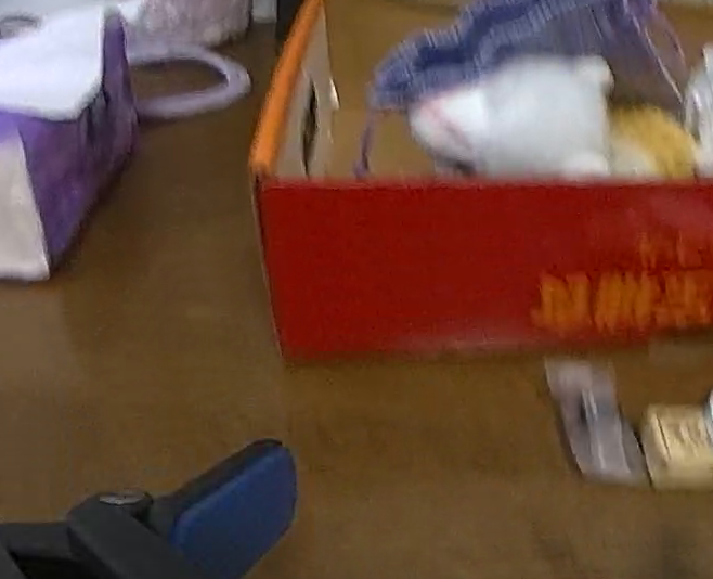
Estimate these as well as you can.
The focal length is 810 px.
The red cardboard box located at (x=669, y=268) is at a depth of 25.0 centimeters.
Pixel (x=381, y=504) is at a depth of 22.6 centimeters.
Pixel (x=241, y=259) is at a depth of 33.6 centimeters.
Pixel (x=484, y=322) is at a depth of 26.4 centimeters.
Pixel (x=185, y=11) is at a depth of 55.2 centimeters.
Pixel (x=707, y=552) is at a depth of 20.0 centimeters.
